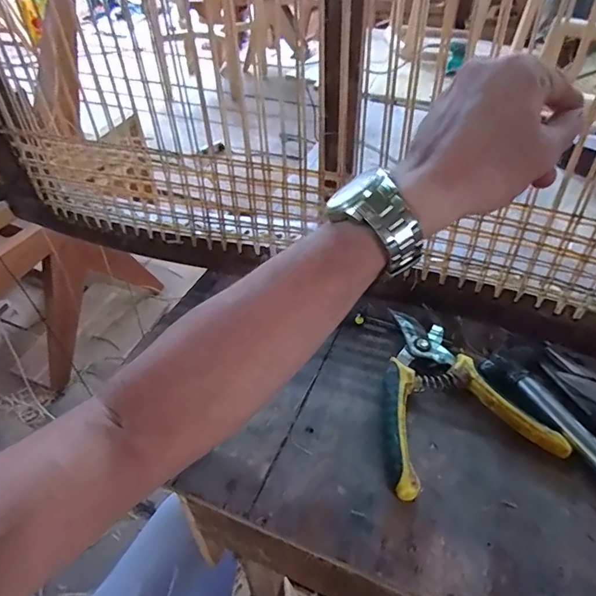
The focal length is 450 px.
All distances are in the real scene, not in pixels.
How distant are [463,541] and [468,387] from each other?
0.397 feet

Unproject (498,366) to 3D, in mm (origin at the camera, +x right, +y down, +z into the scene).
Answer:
(174, 59, 389)

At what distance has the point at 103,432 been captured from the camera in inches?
10.21

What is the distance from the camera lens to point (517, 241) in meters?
0.375

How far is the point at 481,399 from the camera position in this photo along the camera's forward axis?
1.214ft

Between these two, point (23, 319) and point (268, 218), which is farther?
point (23, 319)

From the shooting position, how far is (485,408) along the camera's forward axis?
1.217 feet

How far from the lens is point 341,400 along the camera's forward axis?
1.257 feet

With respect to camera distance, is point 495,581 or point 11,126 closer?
point 495,581

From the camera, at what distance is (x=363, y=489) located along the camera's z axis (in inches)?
12.87

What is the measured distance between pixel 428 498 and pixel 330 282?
17.9 cm

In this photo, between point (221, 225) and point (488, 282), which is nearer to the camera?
point (488, 282)

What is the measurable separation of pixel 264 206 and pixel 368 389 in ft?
0.647

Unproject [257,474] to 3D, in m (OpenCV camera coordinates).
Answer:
(-0.030, 0.131, 0.333)

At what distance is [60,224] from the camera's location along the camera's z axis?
0.539 meters

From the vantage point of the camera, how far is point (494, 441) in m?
0.352

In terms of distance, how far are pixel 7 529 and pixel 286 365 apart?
0.530 feet

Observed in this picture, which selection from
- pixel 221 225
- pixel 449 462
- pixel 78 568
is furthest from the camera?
pixel 78 568

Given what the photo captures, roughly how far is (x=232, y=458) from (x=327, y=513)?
82 mm

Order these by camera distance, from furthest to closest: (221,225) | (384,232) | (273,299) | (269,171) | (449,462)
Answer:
(221,225)
(269,171)
(449,462)
(273,299)
(384,232)

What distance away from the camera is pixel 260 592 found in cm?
60.7

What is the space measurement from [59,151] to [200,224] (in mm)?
168

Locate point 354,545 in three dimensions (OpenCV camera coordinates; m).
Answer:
(0.038, 0.164, 0.297)
